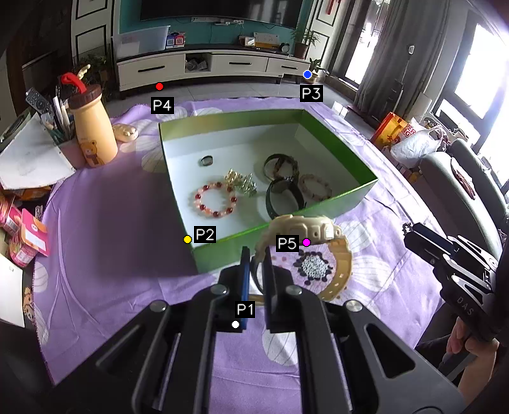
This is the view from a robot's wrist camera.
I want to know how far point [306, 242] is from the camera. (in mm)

About 104 millimetres.

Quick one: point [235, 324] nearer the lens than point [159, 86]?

Yes.

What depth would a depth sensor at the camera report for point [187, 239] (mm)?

About 152 millimetres.

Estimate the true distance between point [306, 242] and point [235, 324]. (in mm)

About 58 millimetres.

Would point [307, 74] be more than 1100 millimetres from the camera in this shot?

Yes.

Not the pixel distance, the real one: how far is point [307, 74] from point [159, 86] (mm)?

About 1812 millimetres.

